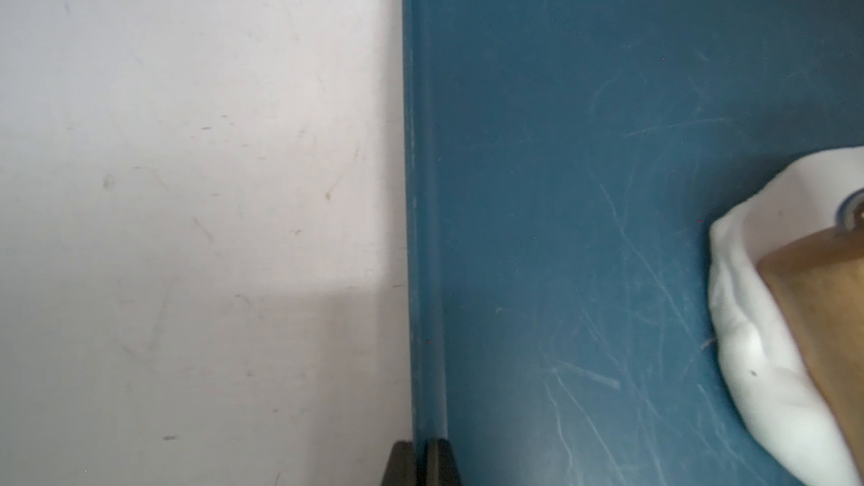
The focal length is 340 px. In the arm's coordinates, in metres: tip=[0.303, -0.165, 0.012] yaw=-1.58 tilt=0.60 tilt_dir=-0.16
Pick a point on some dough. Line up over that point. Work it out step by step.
Dough: pixel (785, 412)
Spot straight below the gripper: (428, 454)
Offset right in the image ~ 0.094 m
Offset up in the image ~ 0.012 m
Image right, in the arm's axes = (cos(yaw), sin(yaw)) = (cos(-1.58), sin(-1.58)) = (-0.009, -1.000)
Image up, in the arm's axes = (-sin(yaw), cos(yaw)) = (1.000, -0.009)
Move = offset right * image right + offset up * image up = 0.094 * (-0.009, -1.000) + 0.012 * (1.000, -0.009) = (0.011, -0.094) m
New position = tip + move = (0.303, -0.165) + (0.011, -0.094) = (0.314, -0.259) m
Distance to move = sqrt(0.011**2 + (-0.094)**2) = 0.095 m
Lined up before moving (within 0.02 m)? 0.095 >= 0.02, so no
